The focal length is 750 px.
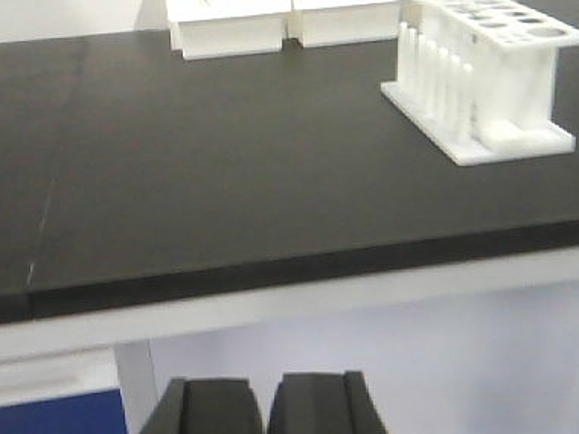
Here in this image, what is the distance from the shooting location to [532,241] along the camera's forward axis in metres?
0.54

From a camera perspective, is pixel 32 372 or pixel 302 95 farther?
pixel 302 95

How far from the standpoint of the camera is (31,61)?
1.02 m

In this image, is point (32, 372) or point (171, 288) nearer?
point (171, 288)

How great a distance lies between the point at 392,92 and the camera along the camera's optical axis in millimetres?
794

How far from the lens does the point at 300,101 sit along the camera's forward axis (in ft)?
2.63

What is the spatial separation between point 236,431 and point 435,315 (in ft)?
3.10

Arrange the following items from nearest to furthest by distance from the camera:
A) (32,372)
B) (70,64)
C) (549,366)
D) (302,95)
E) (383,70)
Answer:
(32,372), (302,95), (383,70), (70,64), (549,366)

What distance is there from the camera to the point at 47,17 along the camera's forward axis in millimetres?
1135

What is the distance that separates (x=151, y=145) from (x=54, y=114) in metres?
0.16

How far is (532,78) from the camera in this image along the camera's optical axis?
0.65m

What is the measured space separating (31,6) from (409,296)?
0.84 metres

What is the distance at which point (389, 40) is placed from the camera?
1.01 meters

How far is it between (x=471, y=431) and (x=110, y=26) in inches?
32.50

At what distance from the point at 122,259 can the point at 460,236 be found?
0.23 metres

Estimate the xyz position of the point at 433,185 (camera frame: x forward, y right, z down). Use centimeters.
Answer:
(59.6, 11.3, -2.5)

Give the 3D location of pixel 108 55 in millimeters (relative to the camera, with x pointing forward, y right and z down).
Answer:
(1031, -248, -222)

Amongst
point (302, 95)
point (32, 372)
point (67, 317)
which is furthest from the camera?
point (302, 95)

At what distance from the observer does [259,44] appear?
3.257 feet

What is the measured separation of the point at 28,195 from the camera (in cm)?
61.7

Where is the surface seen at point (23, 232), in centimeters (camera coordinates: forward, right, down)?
(55.7, -20.0, 1.1)

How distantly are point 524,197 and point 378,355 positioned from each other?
0.51 meters

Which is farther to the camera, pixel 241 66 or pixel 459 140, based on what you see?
pixel 241 66
